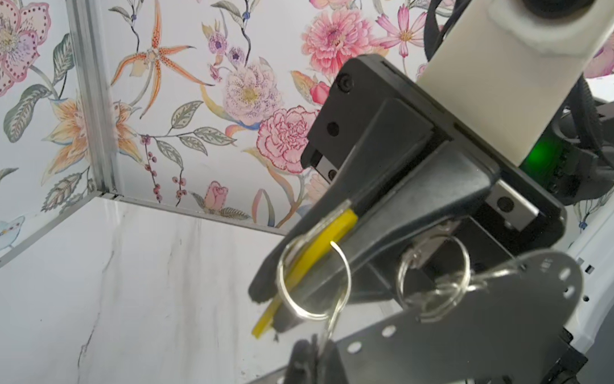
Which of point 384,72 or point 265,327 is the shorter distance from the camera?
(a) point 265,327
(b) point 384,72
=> (a)
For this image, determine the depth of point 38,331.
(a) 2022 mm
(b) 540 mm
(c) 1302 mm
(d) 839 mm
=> (b)
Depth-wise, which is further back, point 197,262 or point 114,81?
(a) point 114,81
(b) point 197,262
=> (a)
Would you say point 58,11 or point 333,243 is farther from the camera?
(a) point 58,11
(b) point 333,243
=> (a)
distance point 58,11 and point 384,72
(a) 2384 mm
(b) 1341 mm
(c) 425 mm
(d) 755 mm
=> (d)
